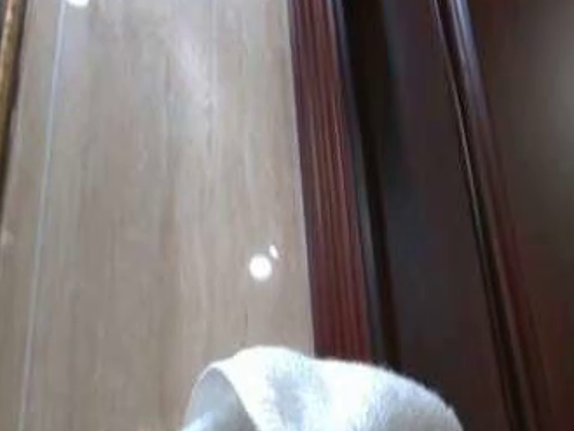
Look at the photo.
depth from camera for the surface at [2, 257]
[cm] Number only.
73.6
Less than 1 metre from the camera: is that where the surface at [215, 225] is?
yes
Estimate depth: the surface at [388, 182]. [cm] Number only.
74.6
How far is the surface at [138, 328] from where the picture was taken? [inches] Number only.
26.1
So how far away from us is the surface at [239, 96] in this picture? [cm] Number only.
76.3
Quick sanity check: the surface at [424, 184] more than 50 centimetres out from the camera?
yes
